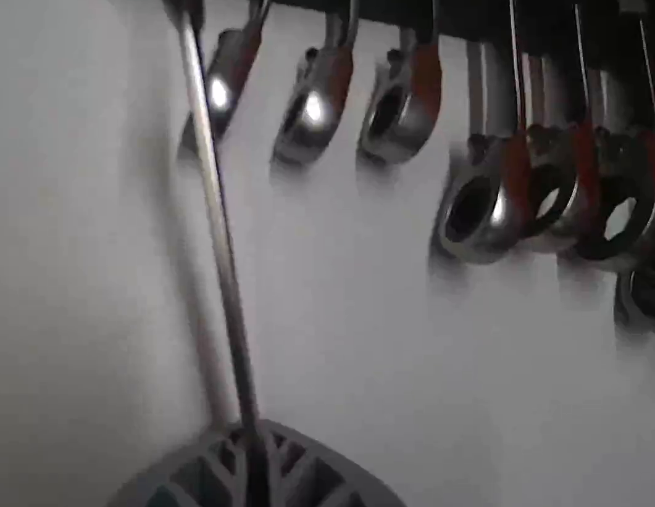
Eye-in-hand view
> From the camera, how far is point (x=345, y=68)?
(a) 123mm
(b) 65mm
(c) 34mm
a
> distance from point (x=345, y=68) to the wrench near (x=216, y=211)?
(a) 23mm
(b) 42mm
b
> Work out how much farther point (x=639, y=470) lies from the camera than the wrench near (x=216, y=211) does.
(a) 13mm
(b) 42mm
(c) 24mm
b
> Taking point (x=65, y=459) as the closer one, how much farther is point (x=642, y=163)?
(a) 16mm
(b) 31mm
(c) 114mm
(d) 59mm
b
